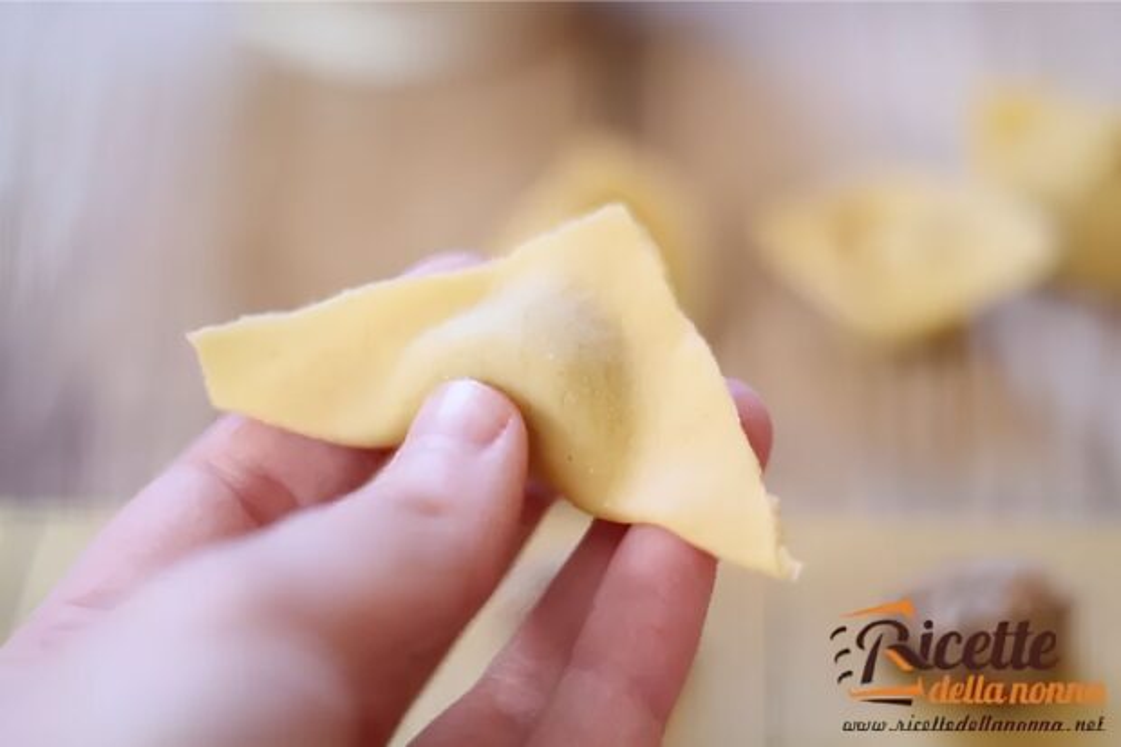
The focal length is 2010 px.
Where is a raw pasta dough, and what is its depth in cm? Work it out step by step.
Location: (537, 353)
Opposite edges: (190, 337), (738, 429)
Size in pixels = √((738 − 190)² + (429 − 337)²) = 556 px
Physical size ≈ 7.2 cm
Distance = focal length × physical size / size in pixels = 2010 × 7.2 / 556 = 26.0 cm
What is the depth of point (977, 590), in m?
0.31
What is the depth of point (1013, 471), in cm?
33.4
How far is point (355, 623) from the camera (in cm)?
22.5
